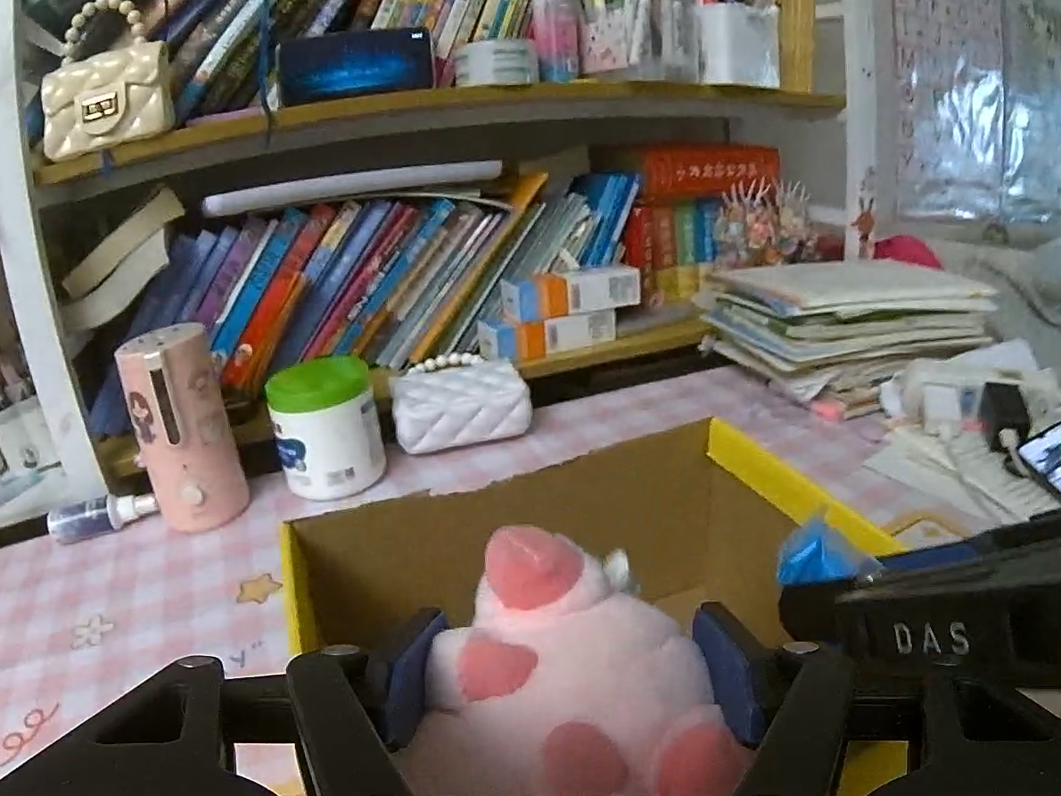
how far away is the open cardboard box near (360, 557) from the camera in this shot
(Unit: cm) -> That's 31.6 centimetres.
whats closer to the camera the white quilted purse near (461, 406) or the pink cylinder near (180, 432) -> Looks like the pink cylinder.
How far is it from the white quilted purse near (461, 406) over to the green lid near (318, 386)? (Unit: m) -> approx 0.133 metres
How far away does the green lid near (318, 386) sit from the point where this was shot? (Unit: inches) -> The green lid near (318, 386) sits about 20.3 inches away.
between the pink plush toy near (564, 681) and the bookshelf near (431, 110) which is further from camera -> It would be the bookshelf.
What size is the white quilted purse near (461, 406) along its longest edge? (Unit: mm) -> around 125 millimetres
